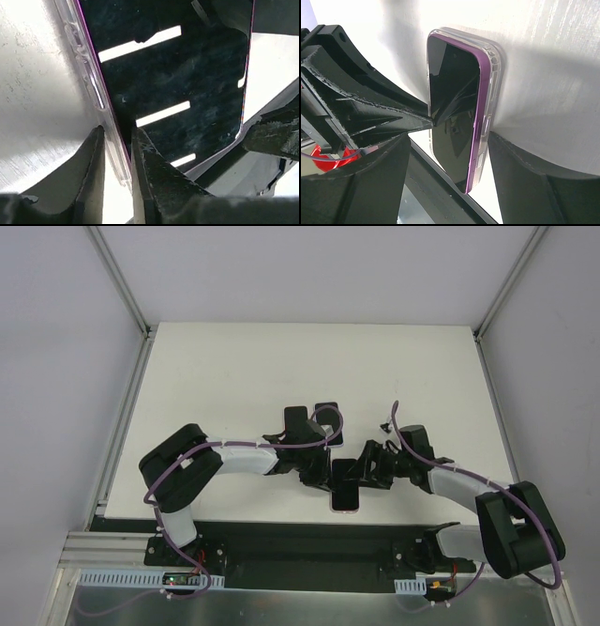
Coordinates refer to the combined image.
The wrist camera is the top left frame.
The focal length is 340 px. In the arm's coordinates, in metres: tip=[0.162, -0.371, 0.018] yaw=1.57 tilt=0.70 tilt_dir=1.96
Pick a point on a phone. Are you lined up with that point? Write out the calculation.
Phone: at (180, 30)
Where the gripper would land if lowered straight down: (118, 134)
Gap right in the picture ~ 0.025 m
Gap up in the picture ~ 0.045 m
Picture right, in the arm's axes = (cos(yaw), sin(yaw)) = (cos(1.57), sin(1.57)) = (0.001, 1.000)
Picture up, in the arm's axes = (-sin(yaw), cos(yaw)) = (-1.000, 0.001)
Move = gap right * picture right + gap up * picture up = 0.025 * (0.001, 1.000) + 0.045 * (-1.000, 0.001) = (-0.045, 0.025) m
Target = tip + move = (0.162, -0.371) + (-0.045, 0.025) = (0.117, -0.346) m
Length of the move = sqrt((-0.045)**2 + 0.025**2) = 0.051 m
Lined up (within 0.02 m)? 0.051 >= 0.02, so no
